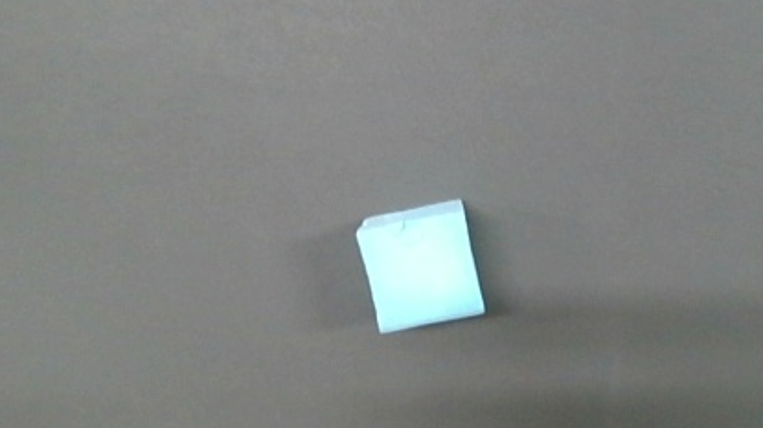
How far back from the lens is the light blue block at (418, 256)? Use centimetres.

~40.2 cm.

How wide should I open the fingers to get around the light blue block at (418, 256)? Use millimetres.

~59 mm.

